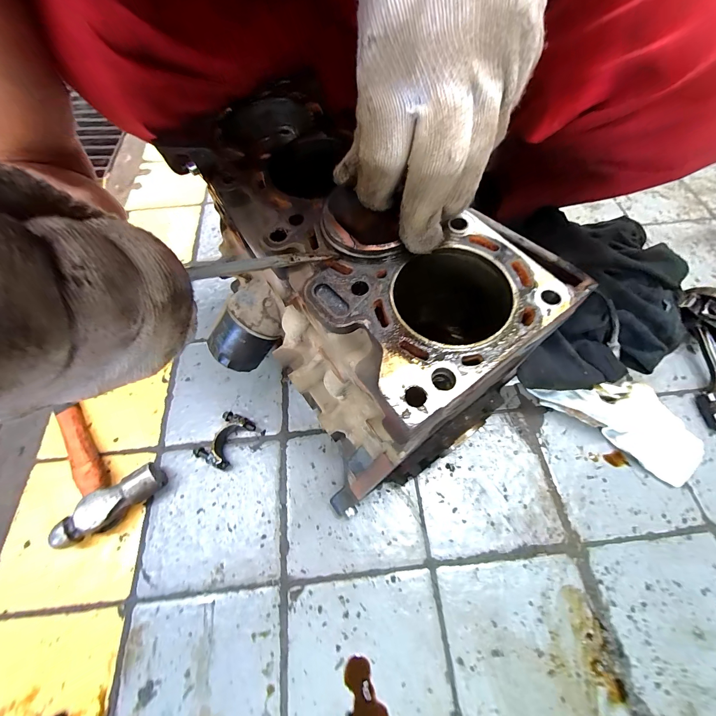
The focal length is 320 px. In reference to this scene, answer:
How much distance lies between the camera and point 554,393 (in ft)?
1.303

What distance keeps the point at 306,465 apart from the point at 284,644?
6.54 inches

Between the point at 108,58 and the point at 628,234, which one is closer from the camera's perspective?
the point at 108,58

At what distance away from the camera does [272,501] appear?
0.370m

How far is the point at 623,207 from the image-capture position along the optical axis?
60.2cm

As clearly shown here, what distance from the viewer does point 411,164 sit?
16.3cm

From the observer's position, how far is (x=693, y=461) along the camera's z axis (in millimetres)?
375

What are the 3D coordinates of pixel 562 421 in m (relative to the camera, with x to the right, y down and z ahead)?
(0.260, 0.081, 0.409)

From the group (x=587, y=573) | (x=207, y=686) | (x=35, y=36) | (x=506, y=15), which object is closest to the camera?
(x=506, y=15)

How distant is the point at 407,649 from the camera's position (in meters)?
0.307

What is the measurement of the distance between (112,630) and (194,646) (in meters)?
0.084

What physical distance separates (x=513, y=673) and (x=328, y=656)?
17.2 cm

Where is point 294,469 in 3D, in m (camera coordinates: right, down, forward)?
(-0.076, 0.134, 0.387)

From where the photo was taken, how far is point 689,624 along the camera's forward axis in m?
0.314

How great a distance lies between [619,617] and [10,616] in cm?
60.4

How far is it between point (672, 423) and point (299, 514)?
1.501 ft

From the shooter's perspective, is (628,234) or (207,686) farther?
(628,234)

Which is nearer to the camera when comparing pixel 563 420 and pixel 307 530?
pixel 307 530

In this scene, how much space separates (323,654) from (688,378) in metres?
0.557

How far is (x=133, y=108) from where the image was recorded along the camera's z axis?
0.837 ft

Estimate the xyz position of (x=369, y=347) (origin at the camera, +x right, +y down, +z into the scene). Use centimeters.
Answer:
(0.8, -0.7, 20.9)

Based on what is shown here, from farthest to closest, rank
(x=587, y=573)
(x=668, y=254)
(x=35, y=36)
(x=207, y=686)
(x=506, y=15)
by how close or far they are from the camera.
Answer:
(x=668, y=254)
(x=587, y=573)
(x=207, y=686)
(x=35, y=36)
(x=506, y=15)

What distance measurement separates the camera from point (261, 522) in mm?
359
